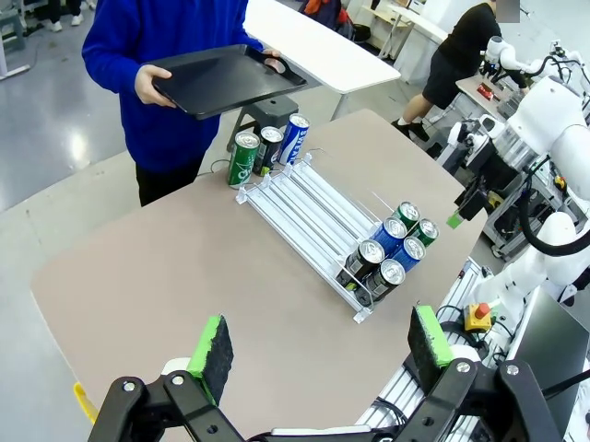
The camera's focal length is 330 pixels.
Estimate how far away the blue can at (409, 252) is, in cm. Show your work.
Real size ≈ 5.9 cm
Opposite edges: (400, 263), (420, 241)
Size in the image = √((420 - 400)² + (263 - 241)²) = 30 px
Distance from the camera = focal length · real size / size in the image = 330 · 5.9 / 30 = 64.9 cm
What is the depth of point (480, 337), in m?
0.860
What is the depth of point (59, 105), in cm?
191.9
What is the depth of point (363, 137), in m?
1.045
